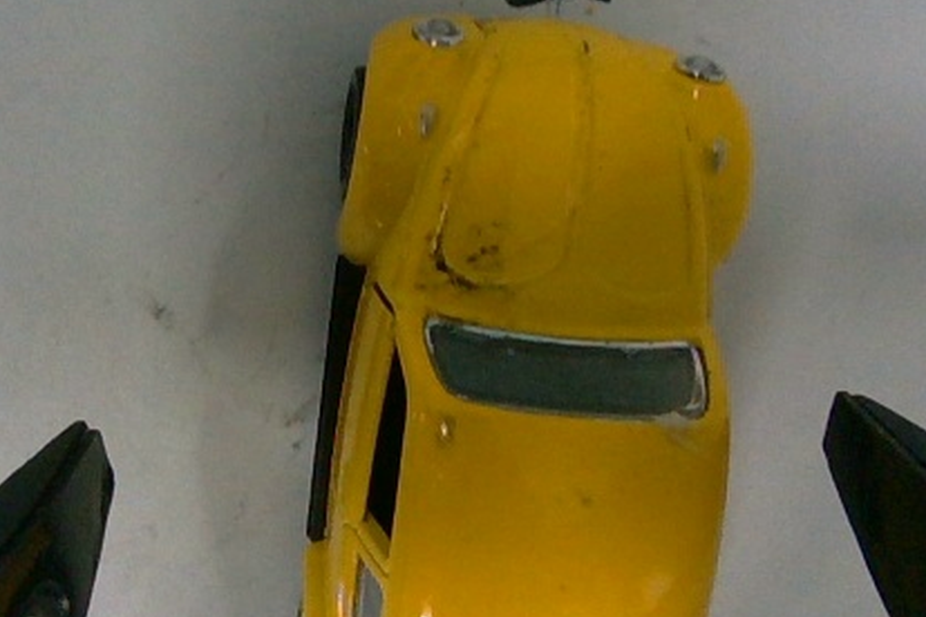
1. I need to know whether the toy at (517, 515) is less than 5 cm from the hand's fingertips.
yes
